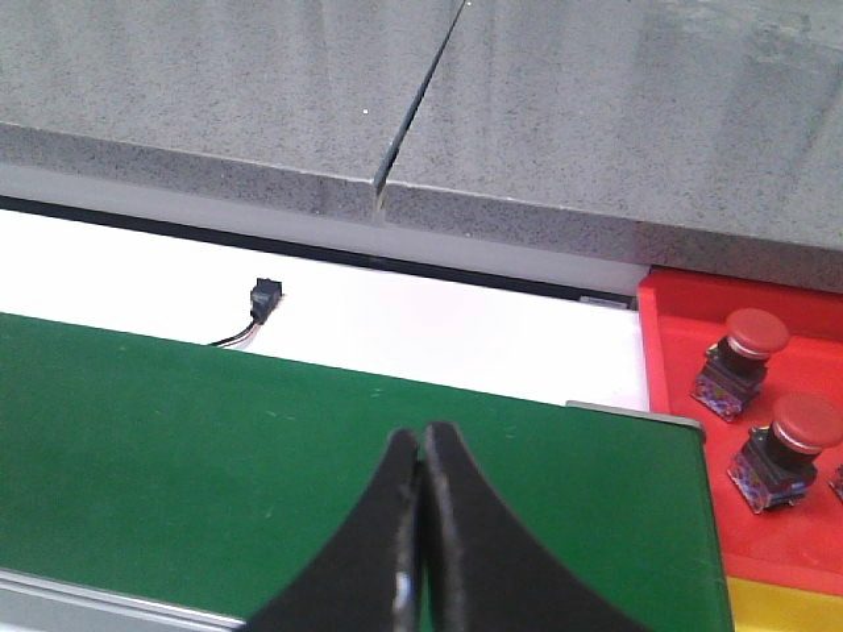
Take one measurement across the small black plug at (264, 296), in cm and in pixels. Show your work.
Physical size ≈ 3.4 cm
Opposite edges: (254, 318), (272, 281)
Apparent size = √((272 - 254)² + (318 - 281)²) = 41 px
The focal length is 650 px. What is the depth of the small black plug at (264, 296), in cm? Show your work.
Distance from the camera = focal length × physical size / apparent size = 650 × 3.4 / 41 = 53.9 cm
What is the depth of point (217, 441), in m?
0.344
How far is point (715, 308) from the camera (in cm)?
51.9
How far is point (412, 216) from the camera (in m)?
0.508
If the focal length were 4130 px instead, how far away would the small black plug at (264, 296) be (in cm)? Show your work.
Distance from the camera = focal length × physical size / apparent size = 4130 × 3.4 / 41 = 342.5 cm
